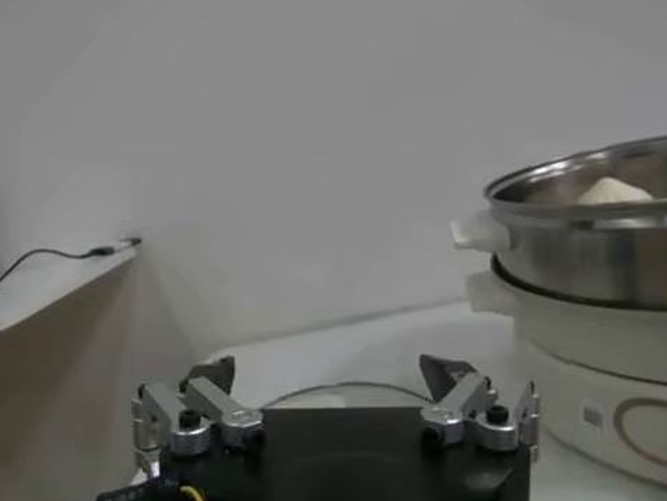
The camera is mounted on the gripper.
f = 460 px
Report the depth value at the spot at pixel (231, 311).
approximately 78.6 centimeters
How far does the spot at pixel (254, 306) lie from the point of view of this shot?
approximately 78.4 centimeters
How do the spot at pixel (219, 140) and the steamer seen at (639, 251) compare, which is closer to the camera?
the steamer seen at (639, 251)
Is the distance from the camera to the spot at pixel (110, 102) greater than the distance to the spot at pixel (559, 332)? (Y/N)
Y
